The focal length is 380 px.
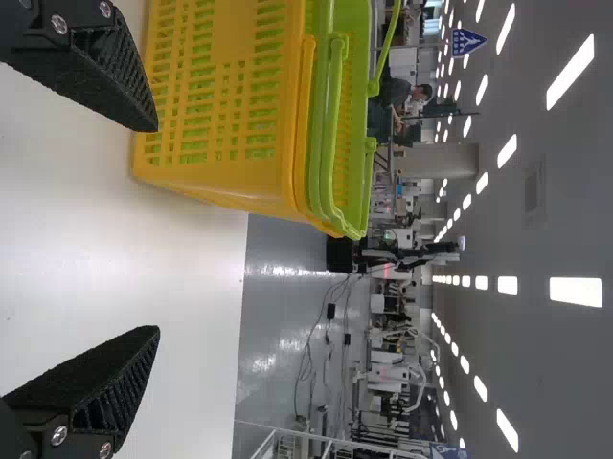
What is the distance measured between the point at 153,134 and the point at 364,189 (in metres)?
0.284

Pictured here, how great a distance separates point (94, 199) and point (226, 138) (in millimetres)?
136

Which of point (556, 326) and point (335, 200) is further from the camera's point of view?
point (556, 326)

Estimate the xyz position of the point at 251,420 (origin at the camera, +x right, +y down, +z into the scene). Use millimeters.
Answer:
(-396, 1294, 2505)

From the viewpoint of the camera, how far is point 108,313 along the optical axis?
0.367 meters

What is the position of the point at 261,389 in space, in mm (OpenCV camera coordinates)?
(-353, 1157, 2668)

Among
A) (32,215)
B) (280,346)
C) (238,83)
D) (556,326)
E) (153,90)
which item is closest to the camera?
(32,215)

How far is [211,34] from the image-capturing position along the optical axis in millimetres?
363

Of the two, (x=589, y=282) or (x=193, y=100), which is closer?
(x=193, y=100)

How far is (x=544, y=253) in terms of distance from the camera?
469.8 cm

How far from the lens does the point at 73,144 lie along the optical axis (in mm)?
322

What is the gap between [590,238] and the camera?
3666mm

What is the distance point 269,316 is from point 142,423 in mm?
2438

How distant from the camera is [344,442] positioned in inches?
66.92

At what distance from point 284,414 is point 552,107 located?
4.606 m

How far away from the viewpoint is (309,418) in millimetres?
4059

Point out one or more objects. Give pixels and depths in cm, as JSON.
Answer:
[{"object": "yellow basket", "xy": [220, 95], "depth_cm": 34.4}]

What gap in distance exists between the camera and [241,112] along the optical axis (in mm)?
331
